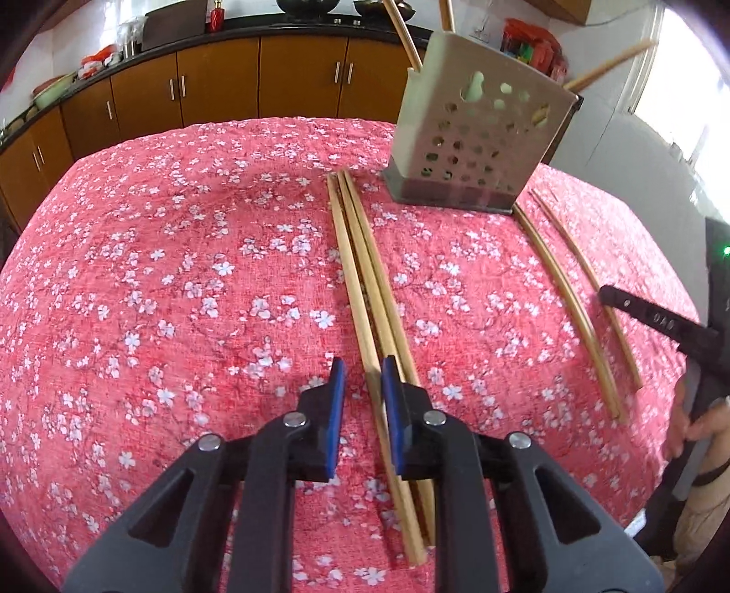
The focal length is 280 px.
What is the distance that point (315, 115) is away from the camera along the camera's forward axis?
3.701 feet

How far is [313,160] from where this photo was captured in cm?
24.2

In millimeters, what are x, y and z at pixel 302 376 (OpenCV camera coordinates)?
(-29, 37, 128)

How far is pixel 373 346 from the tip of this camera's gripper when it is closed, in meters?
0.015

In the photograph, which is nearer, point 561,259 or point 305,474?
point 305,474

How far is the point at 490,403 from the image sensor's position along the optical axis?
134mm

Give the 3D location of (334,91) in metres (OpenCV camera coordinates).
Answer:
(-0.138, -0.956, 1.042)

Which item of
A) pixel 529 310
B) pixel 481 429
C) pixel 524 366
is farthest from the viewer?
pixel 529 310

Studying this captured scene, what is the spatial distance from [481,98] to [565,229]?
204 mm

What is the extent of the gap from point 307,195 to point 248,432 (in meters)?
0.174

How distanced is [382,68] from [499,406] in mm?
1398

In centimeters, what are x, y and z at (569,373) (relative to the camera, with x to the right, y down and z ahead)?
(14.3, 5.3, 15.2)

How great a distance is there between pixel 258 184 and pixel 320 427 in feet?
0.665

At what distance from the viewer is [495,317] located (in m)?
0.168

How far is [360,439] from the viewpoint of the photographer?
11.5 cm

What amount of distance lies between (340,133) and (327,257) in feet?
0.653

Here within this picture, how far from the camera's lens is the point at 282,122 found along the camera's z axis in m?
0.293

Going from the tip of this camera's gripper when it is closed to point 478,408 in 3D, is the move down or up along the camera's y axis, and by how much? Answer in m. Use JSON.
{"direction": "down", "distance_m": 0.024}

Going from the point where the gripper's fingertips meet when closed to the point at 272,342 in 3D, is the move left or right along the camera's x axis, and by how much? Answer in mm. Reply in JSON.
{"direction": "left", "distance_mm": 46}

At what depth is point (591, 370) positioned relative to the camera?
15.6 centimetres

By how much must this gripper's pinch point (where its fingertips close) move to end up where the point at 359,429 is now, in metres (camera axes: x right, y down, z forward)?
(-0.002, 0.025, -0.013)

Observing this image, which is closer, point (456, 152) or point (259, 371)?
point (259, 371)

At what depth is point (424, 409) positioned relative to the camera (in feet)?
0.278

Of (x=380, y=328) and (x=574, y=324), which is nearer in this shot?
(x=380, y=328)

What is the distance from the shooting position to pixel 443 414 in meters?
0.079

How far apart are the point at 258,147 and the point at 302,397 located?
26.1 cm

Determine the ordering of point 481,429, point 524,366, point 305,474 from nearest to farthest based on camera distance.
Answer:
point 305,474 → point 481,429 → point 524,366
